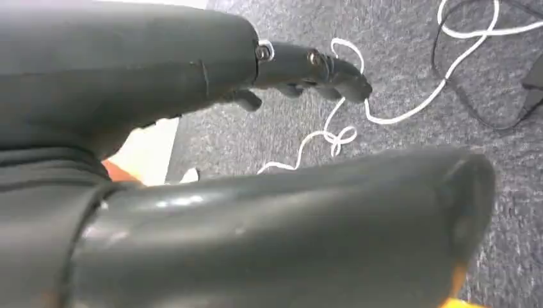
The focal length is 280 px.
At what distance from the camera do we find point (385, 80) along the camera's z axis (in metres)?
0.522

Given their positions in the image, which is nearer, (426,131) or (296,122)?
(426,131)

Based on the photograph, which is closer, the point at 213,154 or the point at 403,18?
the point at 403,18

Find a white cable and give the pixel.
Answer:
[369,115]

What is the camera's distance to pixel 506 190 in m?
0.375

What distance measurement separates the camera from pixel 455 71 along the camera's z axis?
448mm

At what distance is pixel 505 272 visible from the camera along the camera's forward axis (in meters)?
0.358

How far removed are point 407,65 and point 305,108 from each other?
0.716 ft

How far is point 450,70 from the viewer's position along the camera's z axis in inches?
17.80

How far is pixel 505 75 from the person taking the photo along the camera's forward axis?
404 millimetres

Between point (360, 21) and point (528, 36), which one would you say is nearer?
point (528, 36)

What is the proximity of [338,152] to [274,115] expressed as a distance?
0.200 meters

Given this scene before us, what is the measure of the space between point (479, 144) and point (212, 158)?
0.578 m

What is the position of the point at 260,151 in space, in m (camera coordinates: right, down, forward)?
(-0.042, -0.016, 0.654)

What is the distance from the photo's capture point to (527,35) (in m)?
0.396

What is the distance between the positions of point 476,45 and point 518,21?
5.4cm

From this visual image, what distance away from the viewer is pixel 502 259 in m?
0.362

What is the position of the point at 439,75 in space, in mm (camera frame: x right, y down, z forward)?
(273, -140, 463)
